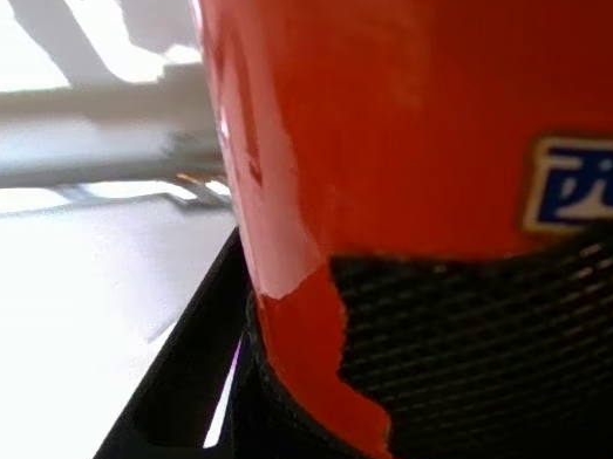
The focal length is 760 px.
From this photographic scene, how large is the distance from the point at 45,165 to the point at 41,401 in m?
0.20

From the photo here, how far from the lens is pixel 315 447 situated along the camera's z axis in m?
0.08

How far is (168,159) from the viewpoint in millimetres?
430

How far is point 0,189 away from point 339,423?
446mm

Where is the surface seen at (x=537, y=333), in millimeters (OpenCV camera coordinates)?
(19, 8, 60)

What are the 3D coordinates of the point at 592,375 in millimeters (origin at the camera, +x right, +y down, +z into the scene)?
(24, 12, 63)

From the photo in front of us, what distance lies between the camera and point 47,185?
0.48 metres

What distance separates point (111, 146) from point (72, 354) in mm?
192

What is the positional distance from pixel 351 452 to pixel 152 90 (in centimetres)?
38.5

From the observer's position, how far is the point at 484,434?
0.228ft

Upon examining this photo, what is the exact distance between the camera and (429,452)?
0.07 m

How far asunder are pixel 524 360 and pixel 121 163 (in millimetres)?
406

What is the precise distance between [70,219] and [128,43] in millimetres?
123

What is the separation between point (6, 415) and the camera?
57.7 centimetres

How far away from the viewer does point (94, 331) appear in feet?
1.81

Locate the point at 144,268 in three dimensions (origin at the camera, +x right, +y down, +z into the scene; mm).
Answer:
(-109, 27, 532)

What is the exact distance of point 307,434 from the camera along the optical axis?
3.25 inches

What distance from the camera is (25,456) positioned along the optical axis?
23.78 inches
